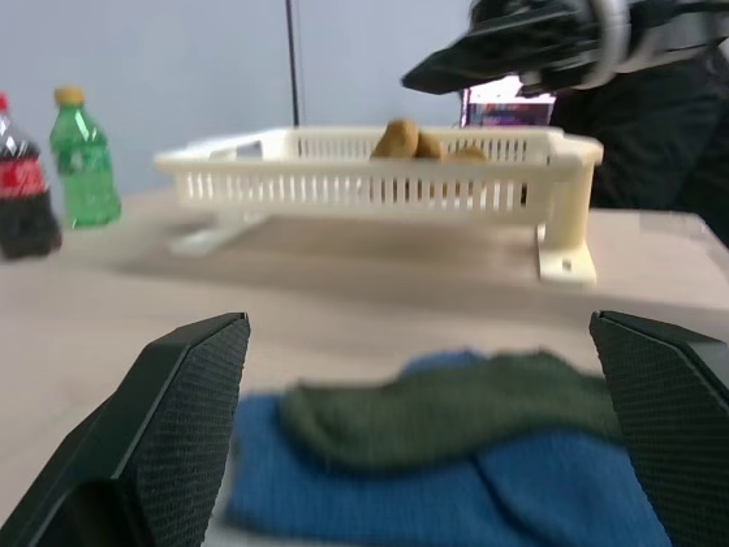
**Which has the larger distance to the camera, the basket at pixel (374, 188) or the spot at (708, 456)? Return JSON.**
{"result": "basket at pixel (374, 188)"}

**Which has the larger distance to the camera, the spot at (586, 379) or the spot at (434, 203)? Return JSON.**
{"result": "spot at (434, 203)"}

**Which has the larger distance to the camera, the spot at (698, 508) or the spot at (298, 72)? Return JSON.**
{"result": "spot at (298, 72)"}

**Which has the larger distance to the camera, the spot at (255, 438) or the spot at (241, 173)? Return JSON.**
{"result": "spot at (241, 173)"}

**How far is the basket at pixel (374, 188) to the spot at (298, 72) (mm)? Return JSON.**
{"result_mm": 825}

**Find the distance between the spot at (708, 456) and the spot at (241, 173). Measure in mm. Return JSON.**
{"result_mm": 409}

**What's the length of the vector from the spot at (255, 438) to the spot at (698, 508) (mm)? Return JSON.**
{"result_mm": 164}

